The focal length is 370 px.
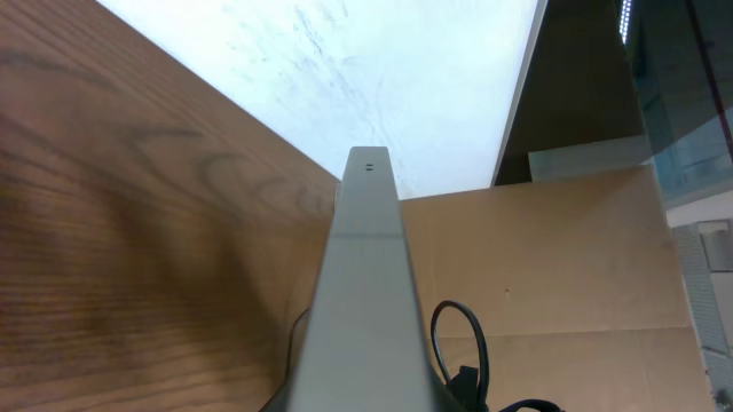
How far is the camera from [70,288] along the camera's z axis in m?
0.252

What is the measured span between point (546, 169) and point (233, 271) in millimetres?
1005

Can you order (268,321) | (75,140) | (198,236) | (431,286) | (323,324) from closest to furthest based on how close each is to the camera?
(323,324) < (75,140) < (198,236) < (268,321) < (431,286)

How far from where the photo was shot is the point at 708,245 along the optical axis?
8.700 feet

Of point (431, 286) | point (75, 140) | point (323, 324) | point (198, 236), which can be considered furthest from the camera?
point (431, 286)

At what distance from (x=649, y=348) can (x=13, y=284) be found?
3.805ft

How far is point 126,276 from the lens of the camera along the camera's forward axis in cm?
29.6

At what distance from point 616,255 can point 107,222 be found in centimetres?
108.2

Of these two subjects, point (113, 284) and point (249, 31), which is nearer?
point (113, 284)

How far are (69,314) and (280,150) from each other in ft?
1.300

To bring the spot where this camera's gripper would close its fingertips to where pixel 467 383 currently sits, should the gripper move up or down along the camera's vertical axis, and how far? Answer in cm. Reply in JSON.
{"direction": "down", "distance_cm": 6.6}

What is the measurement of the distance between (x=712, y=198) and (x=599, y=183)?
82.65 inches

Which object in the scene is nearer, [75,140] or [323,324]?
[323,324]

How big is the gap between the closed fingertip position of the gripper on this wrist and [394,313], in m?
0.025

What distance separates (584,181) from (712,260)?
2461mm

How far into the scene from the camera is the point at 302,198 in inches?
26.55

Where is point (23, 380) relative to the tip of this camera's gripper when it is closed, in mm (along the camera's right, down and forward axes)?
(-204, 69, 124)

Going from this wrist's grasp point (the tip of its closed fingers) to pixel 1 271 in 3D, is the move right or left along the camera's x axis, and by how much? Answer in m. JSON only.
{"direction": "left", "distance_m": 0.214}

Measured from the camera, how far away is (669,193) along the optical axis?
2.723 m

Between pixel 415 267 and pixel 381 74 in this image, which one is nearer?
pixel 381 74

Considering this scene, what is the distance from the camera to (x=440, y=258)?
3.611 ft

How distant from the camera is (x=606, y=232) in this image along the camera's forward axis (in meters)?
0.975

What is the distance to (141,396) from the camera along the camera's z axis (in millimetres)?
293

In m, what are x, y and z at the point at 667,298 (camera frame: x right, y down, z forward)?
(0.730, 0.224, 0.903)

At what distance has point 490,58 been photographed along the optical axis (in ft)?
1.437

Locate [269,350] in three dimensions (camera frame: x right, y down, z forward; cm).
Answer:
(-13.2, 19.0, 48.9)

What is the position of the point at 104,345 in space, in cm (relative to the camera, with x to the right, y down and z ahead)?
(-19.4, 10.1, 27.0)
